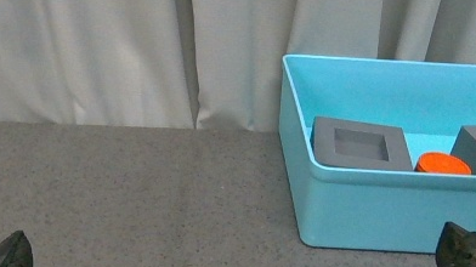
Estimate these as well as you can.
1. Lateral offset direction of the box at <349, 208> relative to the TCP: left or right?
Easy: right.
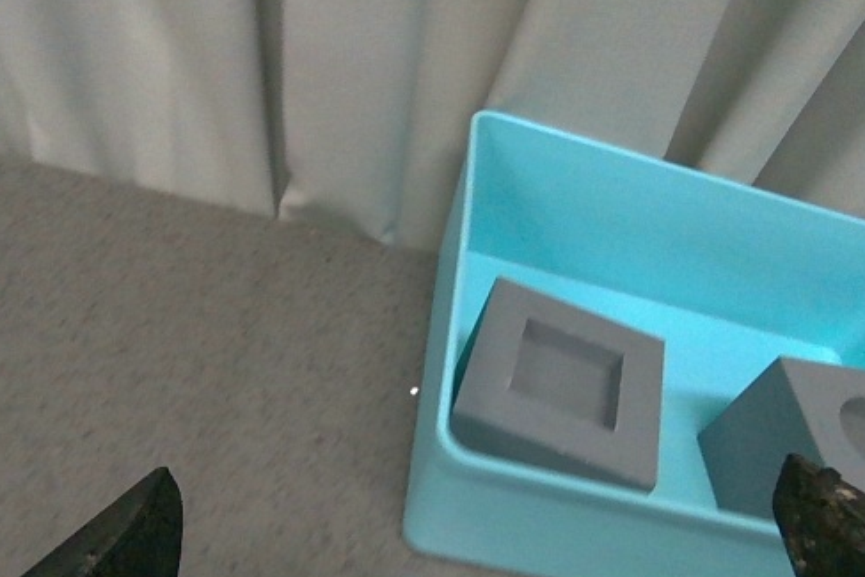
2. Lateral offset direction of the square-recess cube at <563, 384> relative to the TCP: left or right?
Easy: right.
